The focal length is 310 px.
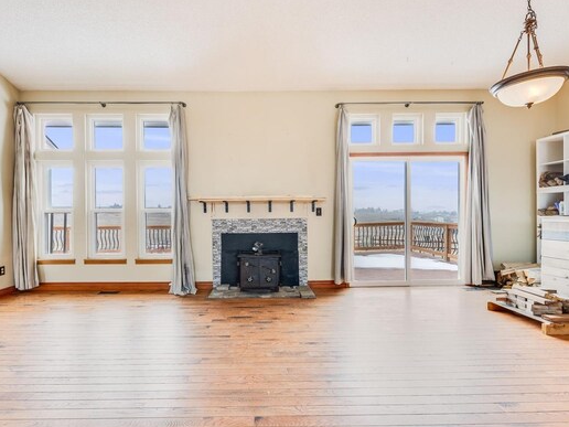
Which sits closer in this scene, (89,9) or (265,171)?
(89,9)

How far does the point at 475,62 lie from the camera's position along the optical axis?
468 centimetres

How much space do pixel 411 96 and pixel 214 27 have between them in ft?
11.0

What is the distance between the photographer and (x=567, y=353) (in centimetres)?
287

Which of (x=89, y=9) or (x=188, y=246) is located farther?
(x=188, y=246)

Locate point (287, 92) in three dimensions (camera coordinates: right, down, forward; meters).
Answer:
(0.03, -1.98, 5.15)

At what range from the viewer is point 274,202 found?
5.14 meters

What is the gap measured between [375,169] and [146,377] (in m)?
4.47

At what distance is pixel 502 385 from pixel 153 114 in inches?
213

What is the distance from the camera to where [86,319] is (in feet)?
11.6

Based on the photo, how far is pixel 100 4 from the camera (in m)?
3.35

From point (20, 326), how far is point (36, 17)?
138 inches

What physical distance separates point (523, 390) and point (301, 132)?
13.4 ft

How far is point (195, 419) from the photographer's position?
181 centimetres

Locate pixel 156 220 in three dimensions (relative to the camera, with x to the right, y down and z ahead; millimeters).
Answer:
(-2186, 111, 5197)

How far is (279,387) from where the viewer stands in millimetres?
2169

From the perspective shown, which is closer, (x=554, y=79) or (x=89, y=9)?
(x=554, y=79)

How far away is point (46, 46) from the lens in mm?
3904

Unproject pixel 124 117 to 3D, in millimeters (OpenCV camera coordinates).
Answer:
(-2645, -1578, 5002)

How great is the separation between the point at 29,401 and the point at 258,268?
3.08 meters

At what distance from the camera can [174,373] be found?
2341 millimetres

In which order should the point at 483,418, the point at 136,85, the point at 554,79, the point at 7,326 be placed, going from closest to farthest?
the point at 483,418 → the point at 554,79 → the point at 7,326 → the point at 136,85

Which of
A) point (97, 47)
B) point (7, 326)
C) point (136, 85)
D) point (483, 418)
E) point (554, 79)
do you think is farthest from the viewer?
point (136, 85)
